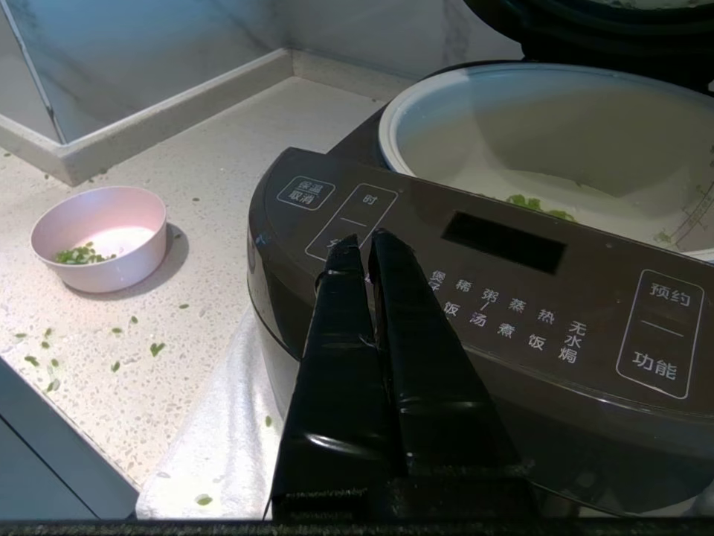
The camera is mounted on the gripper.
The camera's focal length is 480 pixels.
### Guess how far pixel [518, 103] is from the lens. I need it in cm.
39.0cm.

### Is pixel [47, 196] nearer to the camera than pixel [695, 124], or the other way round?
Pixel [695, 124].

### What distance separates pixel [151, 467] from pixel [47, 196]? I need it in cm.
37.6cm.

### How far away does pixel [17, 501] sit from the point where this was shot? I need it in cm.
69.9cm.

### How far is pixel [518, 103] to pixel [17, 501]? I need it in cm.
86.4cm.

